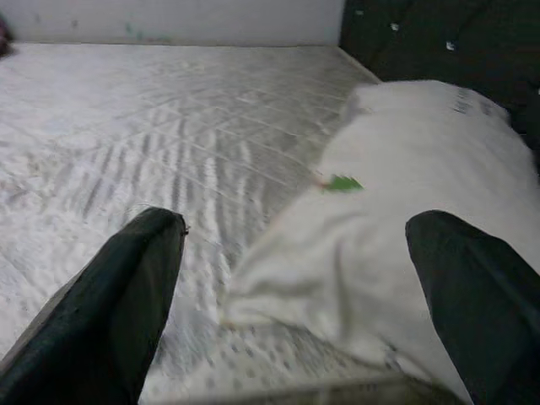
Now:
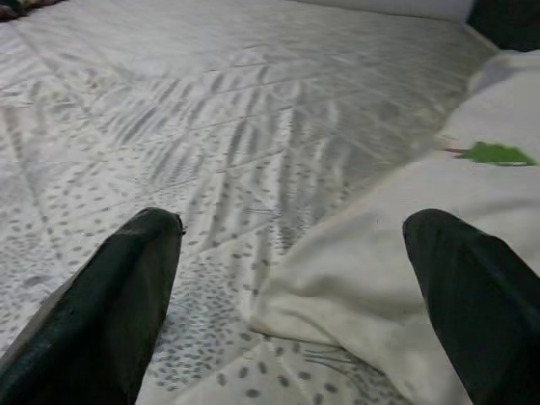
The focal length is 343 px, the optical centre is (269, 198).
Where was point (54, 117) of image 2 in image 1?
[13, 206]
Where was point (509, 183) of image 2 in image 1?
[349, 203]
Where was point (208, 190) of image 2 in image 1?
hidden
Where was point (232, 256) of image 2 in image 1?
[197, 284]
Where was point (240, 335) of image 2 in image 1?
[216, 334]
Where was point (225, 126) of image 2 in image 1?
[164, 184]
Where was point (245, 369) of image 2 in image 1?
[223, 353]
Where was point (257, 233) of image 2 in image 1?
[210, 263]
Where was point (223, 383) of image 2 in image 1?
[212, 366]
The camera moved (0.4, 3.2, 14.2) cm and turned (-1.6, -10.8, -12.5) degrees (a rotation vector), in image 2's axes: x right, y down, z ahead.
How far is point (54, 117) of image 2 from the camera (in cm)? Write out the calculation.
Same point in image 1: (13, 206)
Lens distortion: small
Corrected for the turn = (13, 206) rotated by (1.6, 10.8, 12.5) degrees = (106, 153)
Shift in x = 106 − 54 = 52 px
Pixels from centre = 106 − 269 = -163 px
Depth = (focal length × move right − pixels from centre × move ahead) / shift = (343 × 0.4 − (-163) × 14.2) / 52 = (137.2 − (-2314.6)) / 52 = 2451.8 / 52 = 47.2 cm
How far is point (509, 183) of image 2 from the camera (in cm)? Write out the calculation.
Same point in image 1: (349, 203)
Lens distortion: small
Corrected for the turn = (349, 203) rotated by (1.6, 10.8, 12.5) degrees = (418, 219)
Shift in x = 418 − 509 = -91 px
Pixels from centre = 418 − 269 = 149 px
Depth = (focal length × move right − pixels from centre × move ahead) / shift = (343 × 0.4 − 149 × 14.2) / (-91) = (137.2 − 2115.8) / (-91) = -1978.6 / (-91) = 21.7 cm
